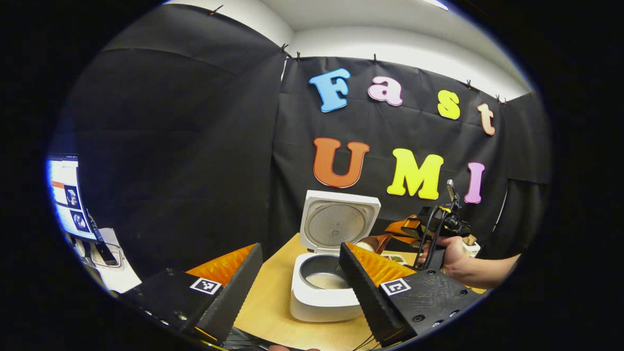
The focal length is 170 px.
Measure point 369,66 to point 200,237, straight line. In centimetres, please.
152.6
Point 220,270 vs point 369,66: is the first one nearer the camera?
yep
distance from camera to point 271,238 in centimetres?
103.6
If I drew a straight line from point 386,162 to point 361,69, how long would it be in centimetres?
73.0
